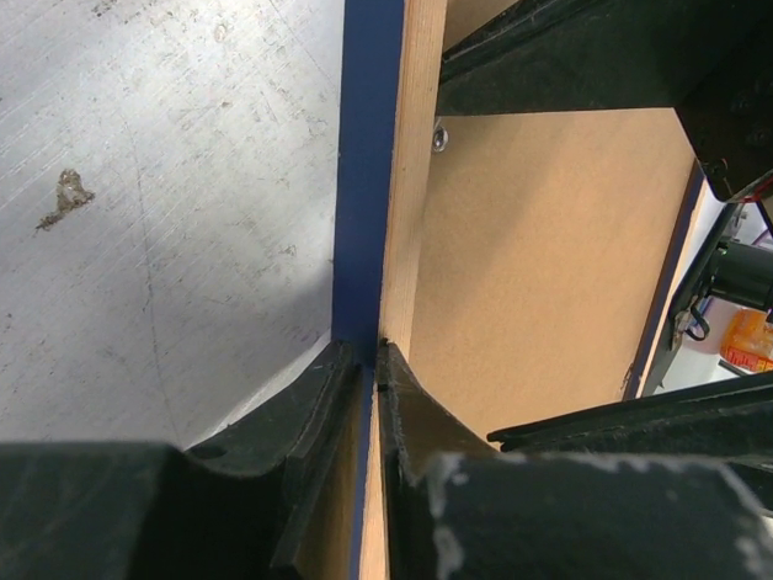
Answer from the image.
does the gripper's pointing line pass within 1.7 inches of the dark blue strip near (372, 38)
No

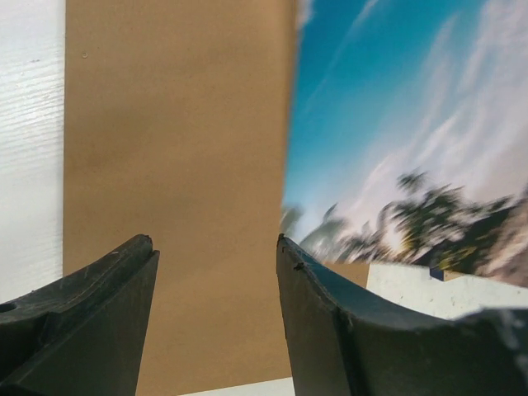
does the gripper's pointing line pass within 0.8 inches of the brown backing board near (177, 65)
No

